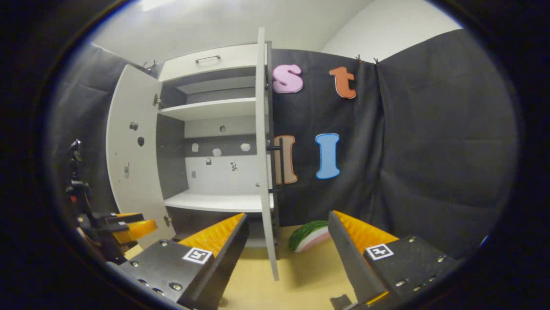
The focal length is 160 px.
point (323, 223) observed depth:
73.2 centimetres
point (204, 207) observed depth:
56.0 centimetres
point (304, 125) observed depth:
90.1 centimetres
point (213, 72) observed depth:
53.3 centimetres
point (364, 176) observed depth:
93.4 centimetres
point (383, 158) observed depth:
91.5 centimetres
